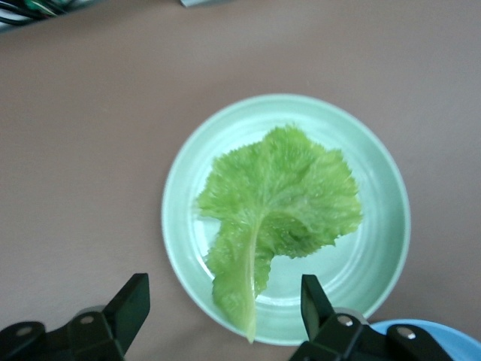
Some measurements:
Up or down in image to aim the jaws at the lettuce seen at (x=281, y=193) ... up
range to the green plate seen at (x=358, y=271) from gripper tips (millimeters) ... 131
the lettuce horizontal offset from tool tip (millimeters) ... right 41
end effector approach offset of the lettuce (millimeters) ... 74
